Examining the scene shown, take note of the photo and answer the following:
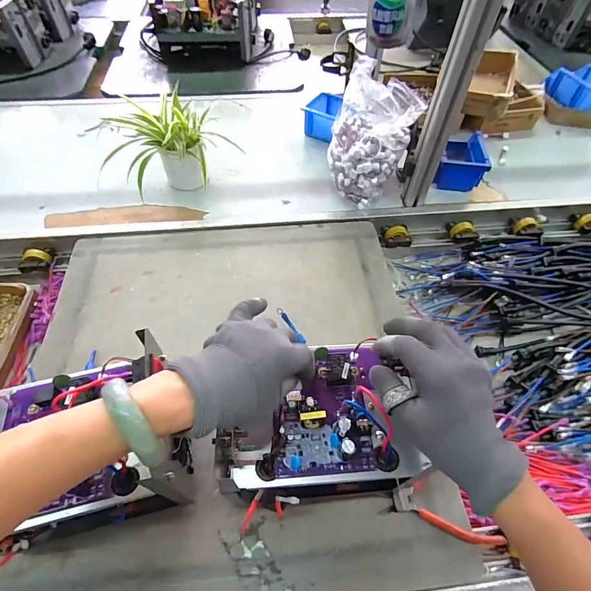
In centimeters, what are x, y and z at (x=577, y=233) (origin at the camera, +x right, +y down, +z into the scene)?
(61.7, -13.6, 78.7)

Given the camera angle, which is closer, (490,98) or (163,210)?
(163,210)

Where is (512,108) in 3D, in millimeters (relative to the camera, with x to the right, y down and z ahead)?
(564, -487, 936)

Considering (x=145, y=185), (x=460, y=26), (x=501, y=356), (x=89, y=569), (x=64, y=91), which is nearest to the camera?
(x=89, y=569)

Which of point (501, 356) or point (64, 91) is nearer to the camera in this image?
point (501, 356)

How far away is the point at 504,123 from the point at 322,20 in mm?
877

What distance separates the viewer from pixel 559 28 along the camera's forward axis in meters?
1.21

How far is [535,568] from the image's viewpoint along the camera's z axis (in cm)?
27.0

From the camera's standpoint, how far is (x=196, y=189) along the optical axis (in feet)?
2.57

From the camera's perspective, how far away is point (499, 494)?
25.3 cm

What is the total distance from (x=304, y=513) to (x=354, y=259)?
435 mm

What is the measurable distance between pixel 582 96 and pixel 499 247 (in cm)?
53.8

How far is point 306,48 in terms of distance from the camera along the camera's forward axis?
1.24m

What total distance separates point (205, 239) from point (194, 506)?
458 millimetres

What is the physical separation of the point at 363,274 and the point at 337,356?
308 millimetres

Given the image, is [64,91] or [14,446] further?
[64,91]

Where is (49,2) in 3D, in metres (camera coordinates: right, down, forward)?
(-0.776, -0.927, 1.137)

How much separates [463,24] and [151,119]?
558 mm

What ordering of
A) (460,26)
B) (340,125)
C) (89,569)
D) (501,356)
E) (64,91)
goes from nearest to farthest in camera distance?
(89,569) < (460,26) < (501,356) < (340,125) < (64,91)

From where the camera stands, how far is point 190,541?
432 mm

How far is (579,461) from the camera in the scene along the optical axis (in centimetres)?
54.0

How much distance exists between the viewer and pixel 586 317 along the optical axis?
68.5cm

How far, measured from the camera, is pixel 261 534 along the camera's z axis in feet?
1.44
